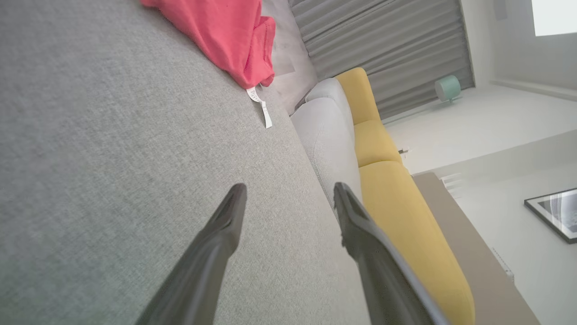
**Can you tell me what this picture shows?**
A tilted view of a room from behind two dark gripper fingers, with a reddish-pink cloth on a grey fabric surface, yellow and grey upholstered seating and a grey curtain beyond.

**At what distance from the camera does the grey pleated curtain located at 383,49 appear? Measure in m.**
3.1

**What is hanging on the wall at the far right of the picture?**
A dark-framed picture

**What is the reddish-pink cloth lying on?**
A grey fabric surface

